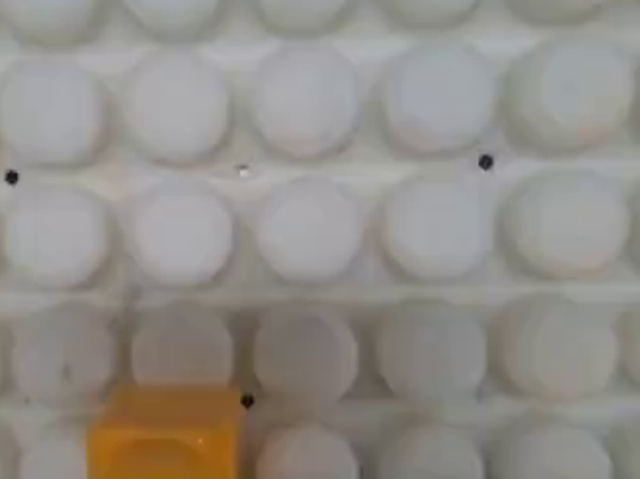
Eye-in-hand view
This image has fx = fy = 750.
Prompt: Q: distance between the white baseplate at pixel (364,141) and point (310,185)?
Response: Roughly 2.1 cm in a straight line.

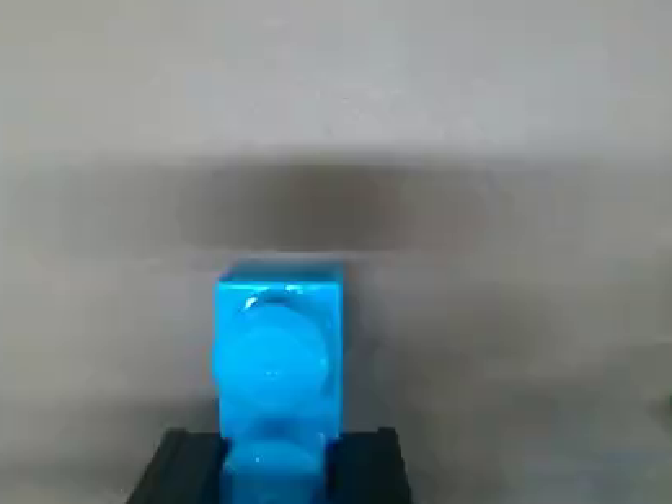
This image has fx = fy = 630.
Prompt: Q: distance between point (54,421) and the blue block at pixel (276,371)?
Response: Roughly 10.6 cm in a straight line.

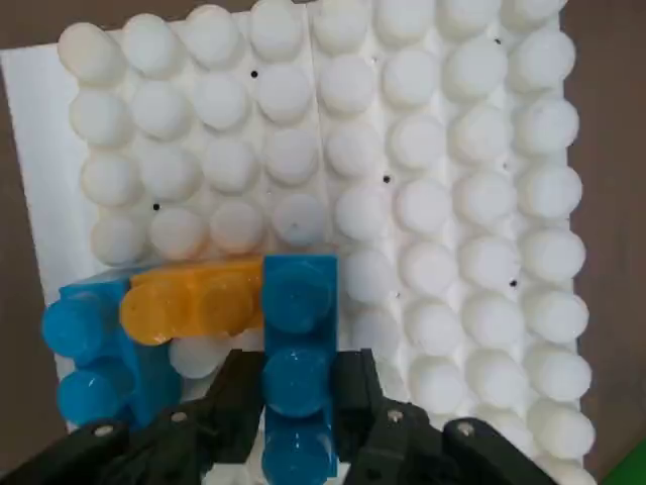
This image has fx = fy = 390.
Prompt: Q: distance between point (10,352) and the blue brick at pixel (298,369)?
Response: Roughly 21.0 cm in a straight line.

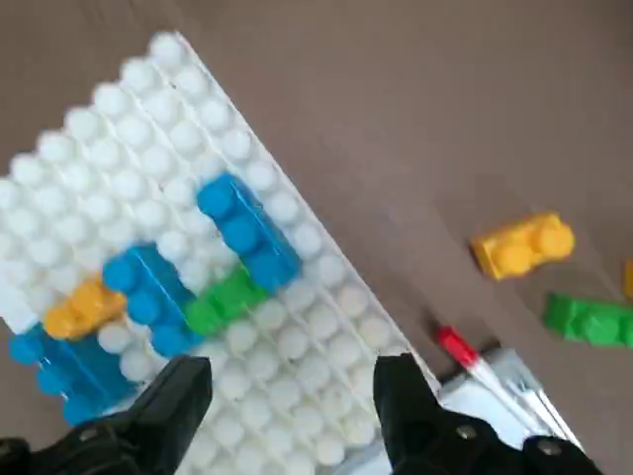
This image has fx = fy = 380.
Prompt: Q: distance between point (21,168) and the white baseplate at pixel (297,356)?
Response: Roughly 28.3 cm in a straight line.

